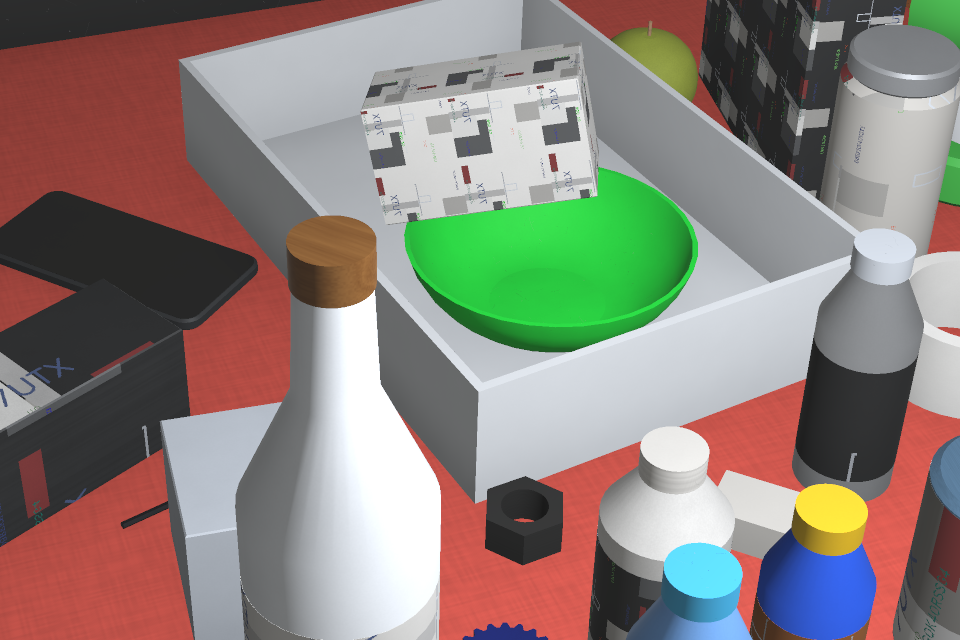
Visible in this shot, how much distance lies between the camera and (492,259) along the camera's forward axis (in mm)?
1101

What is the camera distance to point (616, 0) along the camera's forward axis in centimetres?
140.2

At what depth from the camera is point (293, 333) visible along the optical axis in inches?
24.29

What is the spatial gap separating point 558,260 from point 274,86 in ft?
0.778

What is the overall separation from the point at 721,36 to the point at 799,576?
57.7 centimetres

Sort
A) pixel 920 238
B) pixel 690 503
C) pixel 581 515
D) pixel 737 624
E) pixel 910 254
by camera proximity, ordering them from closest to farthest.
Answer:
pixel 737 624
pixel 690 503
pixel 910 254
pixel 581 515
pixel 920 238

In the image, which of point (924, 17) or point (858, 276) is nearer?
point (858, 276)

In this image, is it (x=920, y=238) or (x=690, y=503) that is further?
(x=920, y=238)

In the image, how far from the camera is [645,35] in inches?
47.98

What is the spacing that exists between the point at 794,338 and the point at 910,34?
0.197 m

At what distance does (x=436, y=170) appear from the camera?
1.030m

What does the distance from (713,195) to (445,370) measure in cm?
28.0

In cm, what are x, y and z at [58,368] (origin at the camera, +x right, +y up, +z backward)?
(-21.2, -2.4, -91.1)

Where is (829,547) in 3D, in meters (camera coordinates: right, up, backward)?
(0.144, -0.094, -0.748)

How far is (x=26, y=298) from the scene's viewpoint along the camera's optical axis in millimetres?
1075

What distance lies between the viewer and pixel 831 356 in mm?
904

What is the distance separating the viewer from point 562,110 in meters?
1.007

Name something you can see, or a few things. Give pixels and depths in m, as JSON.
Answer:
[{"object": "bowl", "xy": [558, 266], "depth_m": 1.103}]
